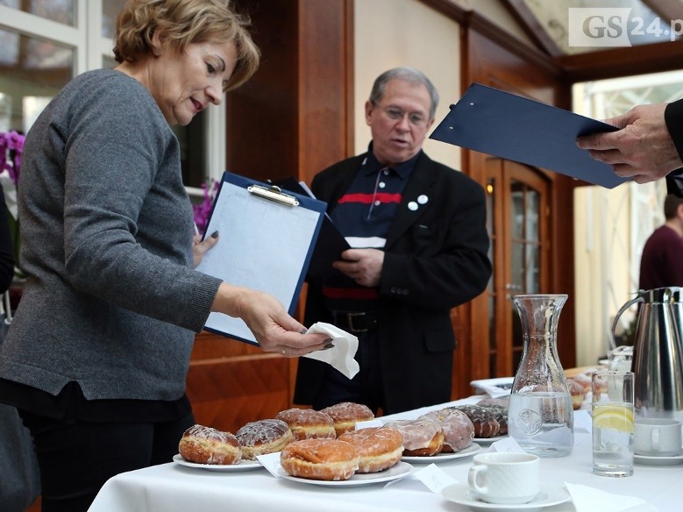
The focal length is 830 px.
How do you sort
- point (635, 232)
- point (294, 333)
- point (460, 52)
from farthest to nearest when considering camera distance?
1. point (635, 232)
2. point (460, 52)
3. point (294, 333)

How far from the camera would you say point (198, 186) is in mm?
3881

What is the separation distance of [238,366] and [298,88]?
1364mm

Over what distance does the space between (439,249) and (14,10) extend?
1.90 metres

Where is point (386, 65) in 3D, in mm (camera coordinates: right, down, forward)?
(259, -1106, 4792)

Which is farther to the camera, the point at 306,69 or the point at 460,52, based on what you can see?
the point at 460,52

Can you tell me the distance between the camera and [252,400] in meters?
3.59

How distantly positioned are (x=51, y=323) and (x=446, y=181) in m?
1.42

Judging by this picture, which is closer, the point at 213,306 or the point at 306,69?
the point at 213,306

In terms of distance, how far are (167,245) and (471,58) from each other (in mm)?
4687

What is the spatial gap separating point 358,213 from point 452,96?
3403mm

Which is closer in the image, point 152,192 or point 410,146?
point 152,192

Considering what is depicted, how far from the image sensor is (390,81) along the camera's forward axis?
2539mm

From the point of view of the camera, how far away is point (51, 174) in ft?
4.32

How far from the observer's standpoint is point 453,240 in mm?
2371

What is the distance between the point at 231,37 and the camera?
1.51m

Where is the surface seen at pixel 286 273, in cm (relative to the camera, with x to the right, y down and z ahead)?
(-12, 4, 173)

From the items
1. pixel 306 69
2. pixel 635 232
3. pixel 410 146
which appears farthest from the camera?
pixel 635 232

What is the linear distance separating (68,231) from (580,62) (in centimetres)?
651

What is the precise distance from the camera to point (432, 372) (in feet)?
7.62

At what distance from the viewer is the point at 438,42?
17.8 ft

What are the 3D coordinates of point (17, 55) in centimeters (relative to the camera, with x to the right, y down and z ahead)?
(-123, -76, 311)

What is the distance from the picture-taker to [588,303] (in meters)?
8.47
